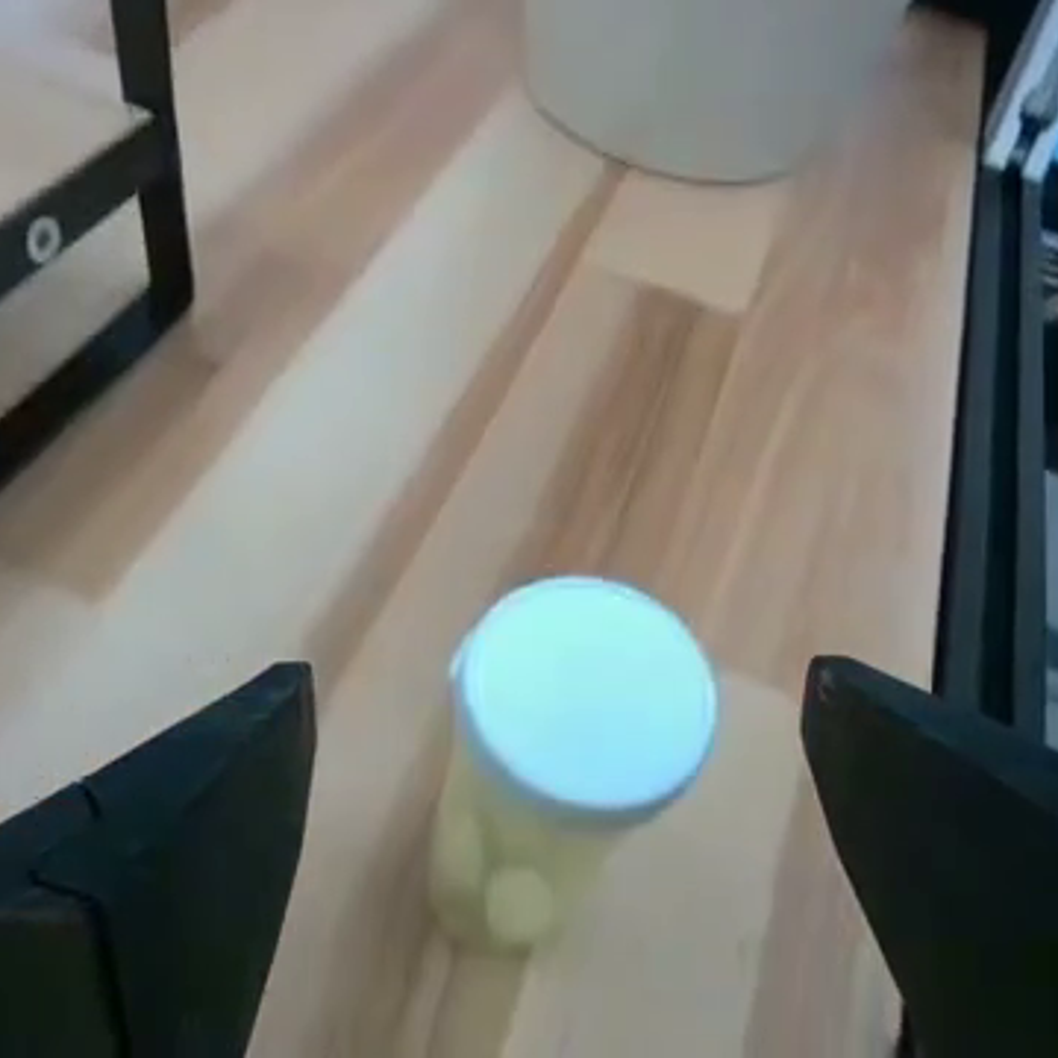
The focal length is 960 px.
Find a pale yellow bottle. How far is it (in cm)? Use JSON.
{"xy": [583, 680], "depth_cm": 9.1}
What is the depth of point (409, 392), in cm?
19.9
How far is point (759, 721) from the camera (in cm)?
16.4
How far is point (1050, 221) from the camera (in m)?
0.421
